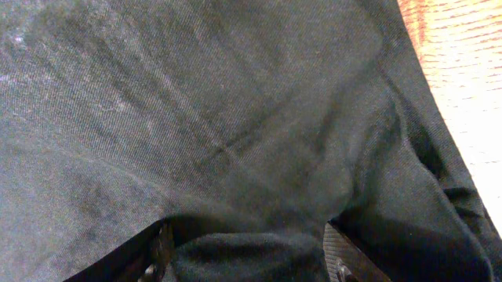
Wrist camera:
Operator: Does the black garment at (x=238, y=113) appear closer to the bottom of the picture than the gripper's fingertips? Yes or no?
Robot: no
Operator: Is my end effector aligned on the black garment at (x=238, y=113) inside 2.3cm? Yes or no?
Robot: no
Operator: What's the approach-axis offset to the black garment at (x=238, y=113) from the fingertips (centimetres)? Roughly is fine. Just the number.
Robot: 1
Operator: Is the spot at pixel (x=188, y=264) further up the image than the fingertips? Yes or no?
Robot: no
